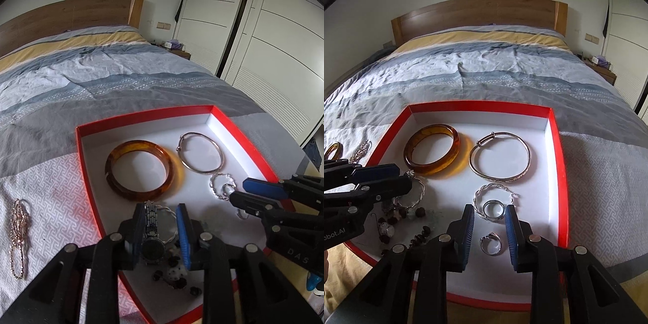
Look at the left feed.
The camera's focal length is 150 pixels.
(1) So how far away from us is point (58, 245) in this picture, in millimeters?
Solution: approximately 101 millimeters
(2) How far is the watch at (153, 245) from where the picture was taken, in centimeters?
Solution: approximately 12 centimeters
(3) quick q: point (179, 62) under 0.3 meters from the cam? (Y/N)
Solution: N
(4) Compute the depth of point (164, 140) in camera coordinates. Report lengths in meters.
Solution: approximately 0.20 meters
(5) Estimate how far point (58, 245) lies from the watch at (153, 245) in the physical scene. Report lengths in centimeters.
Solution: approximately 9 centimeters
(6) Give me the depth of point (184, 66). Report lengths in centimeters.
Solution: approximately 51 centimeters
